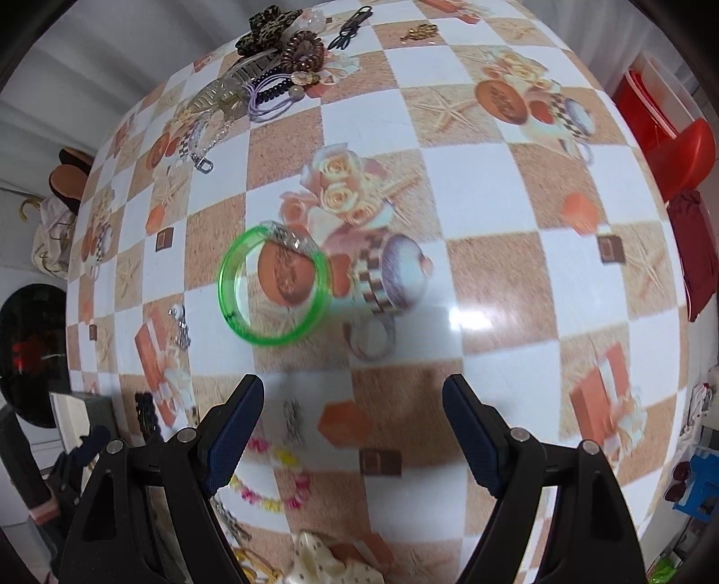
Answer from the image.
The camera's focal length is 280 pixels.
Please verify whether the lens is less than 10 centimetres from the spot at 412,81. nope
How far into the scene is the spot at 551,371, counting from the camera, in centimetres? I'd say 12.8 centimetres.
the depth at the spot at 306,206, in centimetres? Approximately 17.0 centimetres.
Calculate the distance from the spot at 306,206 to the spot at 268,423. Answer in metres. It comes to 0.145 metres.
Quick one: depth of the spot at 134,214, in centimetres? Maybe 22.0 centimetres.
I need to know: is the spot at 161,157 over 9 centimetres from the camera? yep
